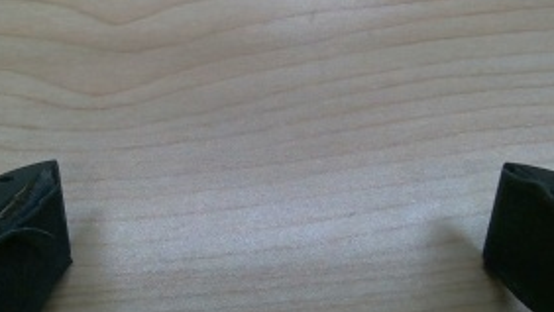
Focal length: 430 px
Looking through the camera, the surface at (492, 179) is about one hundred thirty-nine millimetres away.
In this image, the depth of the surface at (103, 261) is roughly one hundred sixteen millimetres.
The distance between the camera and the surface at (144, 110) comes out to one hundred thirty-eight millimetres.
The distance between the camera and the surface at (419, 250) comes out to one hundred twenty-six millimetres.
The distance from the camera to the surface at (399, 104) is one hundred forty-seven millimetres.
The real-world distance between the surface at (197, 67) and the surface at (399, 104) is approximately sixty-nine millimetres.
